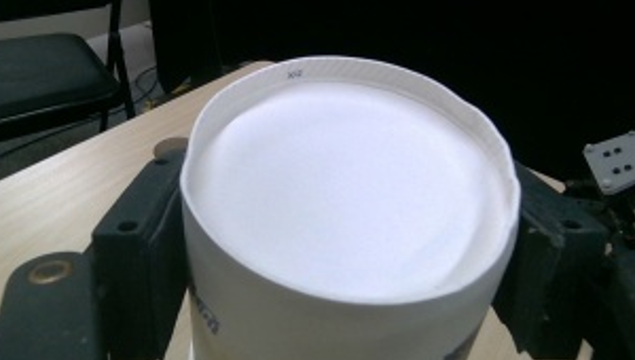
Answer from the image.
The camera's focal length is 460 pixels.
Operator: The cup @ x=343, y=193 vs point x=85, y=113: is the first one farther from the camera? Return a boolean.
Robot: False
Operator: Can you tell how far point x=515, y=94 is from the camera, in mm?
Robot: 977
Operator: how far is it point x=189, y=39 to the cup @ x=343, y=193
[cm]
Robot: 161.8
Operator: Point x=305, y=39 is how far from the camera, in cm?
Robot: 126.3
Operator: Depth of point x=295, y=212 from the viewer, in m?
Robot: 0.078
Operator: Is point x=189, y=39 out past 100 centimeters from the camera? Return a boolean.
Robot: True
